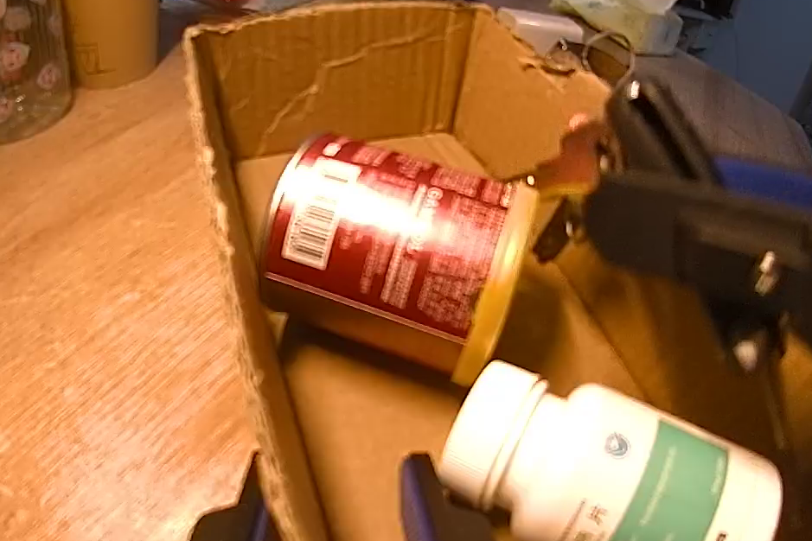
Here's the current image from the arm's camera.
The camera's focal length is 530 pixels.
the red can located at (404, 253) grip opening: 6.0 centimetres
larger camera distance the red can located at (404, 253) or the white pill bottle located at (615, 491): The red can
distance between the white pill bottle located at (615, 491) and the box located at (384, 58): 18.3 centimetres
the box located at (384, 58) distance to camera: 19.7 centimetres
